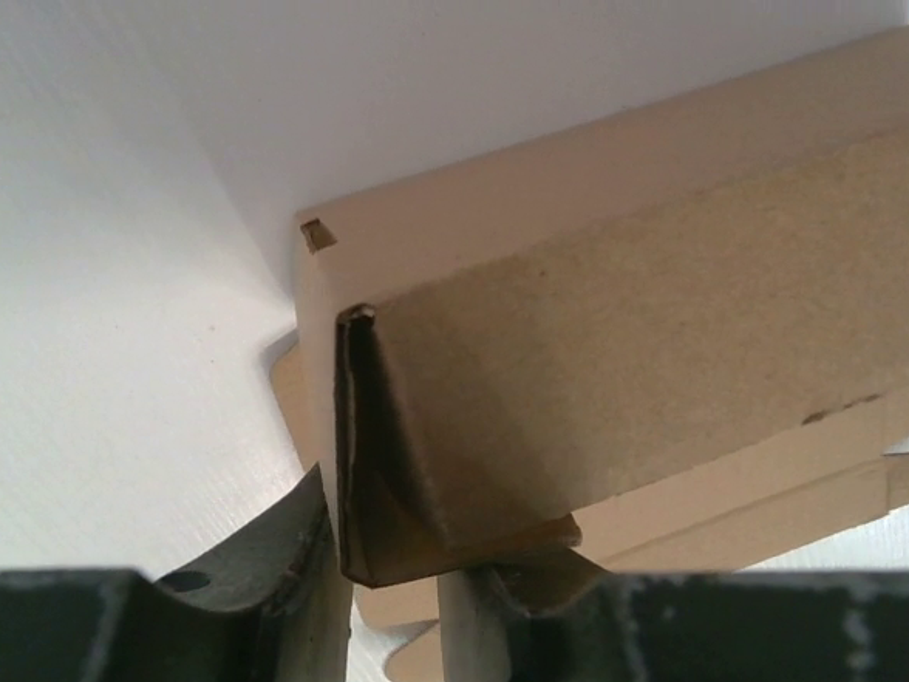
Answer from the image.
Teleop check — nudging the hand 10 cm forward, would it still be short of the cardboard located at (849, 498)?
no
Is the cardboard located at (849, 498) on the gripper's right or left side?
right
